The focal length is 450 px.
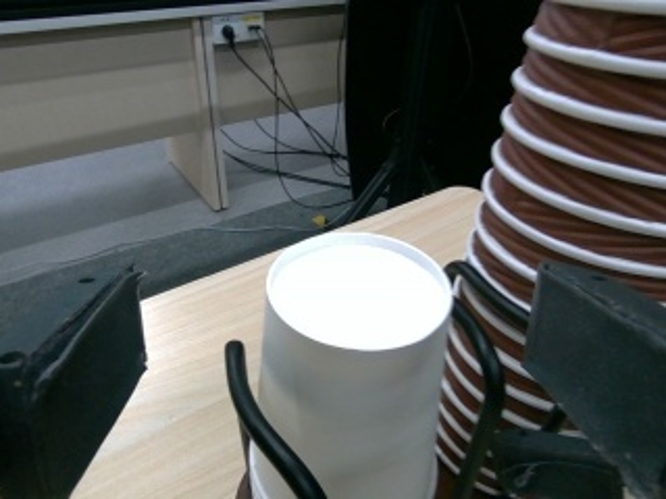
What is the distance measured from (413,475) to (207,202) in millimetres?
1664

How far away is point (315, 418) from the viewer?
0.130 m

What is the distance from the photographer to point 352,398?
0.411 ft

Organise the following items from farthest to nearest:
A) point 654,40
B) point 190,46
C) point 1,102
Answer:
point 190,46 → point 1,102 → point 654,40

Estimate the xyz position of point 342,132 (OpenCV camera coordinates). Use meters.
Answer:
(0.034, -0.465, 1.793)

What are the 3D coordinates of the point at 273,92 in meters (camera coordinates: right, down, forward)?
(-0.204, -0.536, 1.529)

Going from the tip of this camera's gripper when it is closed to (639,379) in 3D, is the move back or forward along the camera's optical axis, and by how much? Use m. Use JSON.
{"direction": "back", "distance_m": 0.042}

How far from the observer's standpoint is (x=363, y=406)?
0.127m

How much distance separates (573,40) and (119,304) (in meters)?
0.142

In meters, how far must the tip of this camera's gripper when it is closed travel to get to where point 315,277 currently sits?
0.030

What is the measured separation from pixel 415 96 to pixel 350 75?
22.0 centimetres

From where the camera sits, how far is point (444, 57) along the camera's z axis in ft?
3.954

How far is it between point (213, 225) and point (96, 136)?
18.83 inches

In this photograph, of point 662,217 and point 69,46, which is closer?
point 662,217

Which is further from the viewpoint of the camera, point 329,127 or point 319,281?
point 329,127

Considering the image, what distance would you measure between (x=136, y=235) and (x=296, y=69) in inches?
31.37

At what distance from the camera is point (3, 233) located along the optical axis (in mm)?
1496

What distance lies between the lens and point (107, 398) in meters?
0.078

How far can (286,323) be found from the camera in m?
0.125

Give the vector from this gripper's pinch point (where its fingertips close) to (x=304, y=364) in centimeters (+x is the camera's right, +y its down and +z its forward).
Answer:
(-0.9, 2.4, 1.1)

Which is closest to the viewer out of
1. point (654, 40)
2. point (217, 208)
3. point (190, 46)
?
point (654, 40)

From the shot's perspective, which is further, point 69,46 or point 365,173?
point 365,173

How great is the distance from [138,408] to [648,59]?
0.949 feet

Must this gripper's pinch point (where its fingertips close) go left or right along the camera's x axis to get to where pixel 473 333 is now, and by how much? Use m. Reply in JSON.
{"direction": "right", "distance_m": 0.045}

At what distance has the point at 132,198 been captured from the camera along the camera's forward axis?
1720 mm

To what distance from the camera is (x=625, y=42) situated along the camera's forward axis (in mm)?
125

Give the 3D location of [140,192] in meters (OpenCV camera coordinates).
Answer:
(-0.775, -0.231, 1.762)
